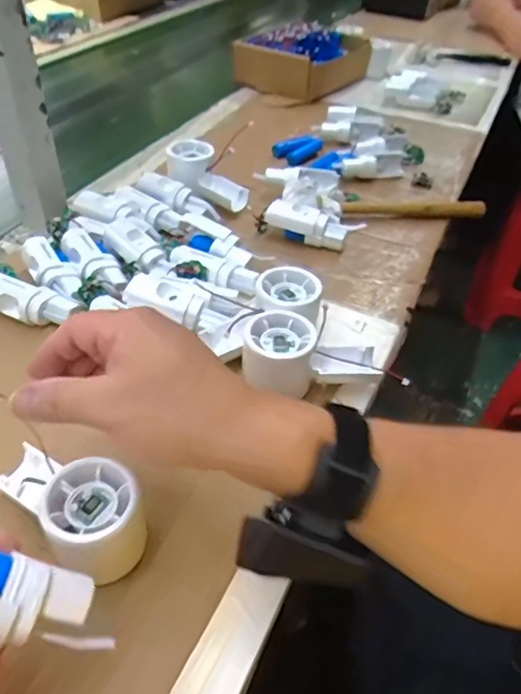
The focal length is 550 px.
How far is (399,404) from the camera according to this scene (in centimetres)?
139.3

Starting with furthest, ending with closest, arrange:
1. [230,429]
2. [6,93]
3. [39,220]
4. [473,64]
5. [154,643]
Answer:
[473,64] > [39,220] > [6,93] > [154,643] > [230,429]

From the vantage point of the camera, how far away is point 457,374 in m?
1.765

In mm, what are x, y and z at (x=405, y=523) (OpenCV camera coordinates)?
(75, 92, 288)

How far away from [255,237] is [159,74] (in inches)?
48.47

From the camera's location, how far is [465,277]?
5.458 ft

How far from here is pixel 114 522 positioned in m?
0.313

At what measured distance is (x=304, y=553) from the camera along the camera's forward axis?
29.5 centimetres

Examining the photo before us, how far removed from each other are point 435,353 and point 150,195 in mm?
1343

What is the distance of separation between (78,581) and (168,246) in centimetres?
37.8

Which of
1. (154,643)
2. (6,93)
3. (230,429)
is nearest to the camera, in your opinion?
(230,429)

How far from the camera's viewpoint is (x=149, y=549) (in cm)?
35.5

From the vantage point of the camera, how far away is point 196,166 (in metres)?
0.664

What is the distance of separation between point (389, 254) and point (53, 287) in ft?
1.202

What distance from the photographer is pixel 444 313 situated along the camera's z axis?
5.633 ft

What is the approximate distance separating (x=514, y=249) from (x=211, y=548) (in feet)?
4.781

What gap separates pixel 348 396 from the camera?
0.467 metres

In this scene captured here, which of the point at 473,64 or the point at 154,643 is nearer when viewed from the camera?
the point at 154,643

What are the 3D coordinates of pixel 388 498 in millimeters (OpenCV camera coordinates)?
(66, 79, 287)

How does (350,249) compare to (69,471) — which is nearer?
(69,471)

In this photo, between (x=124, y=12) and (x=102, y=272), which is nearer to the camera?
(x=102, y=272)

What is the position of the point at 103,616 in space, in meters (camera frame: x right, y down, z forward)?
(-0.094, 0.161, 0.326)

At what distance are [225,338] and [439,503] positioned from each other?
236mm
